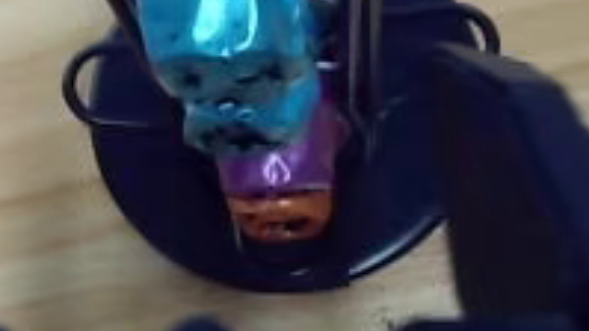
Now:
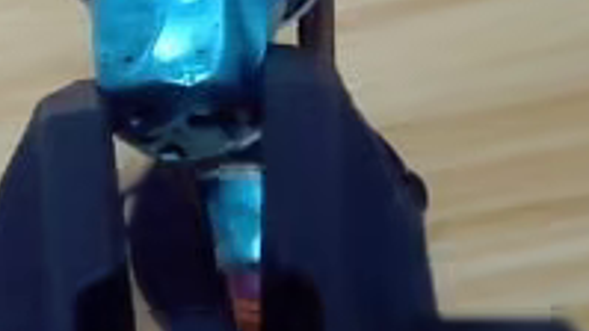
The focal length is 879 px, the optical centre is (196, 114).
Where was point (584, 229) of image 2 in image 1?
out of view
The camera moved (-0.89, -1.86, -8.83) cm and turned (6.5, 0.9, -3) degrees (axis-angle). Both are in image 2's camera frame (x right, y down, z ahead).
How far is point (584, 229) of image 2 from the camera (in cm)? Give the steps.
In image 1: out of view, so can't triangulate
Depth ≈ 32.6 cm
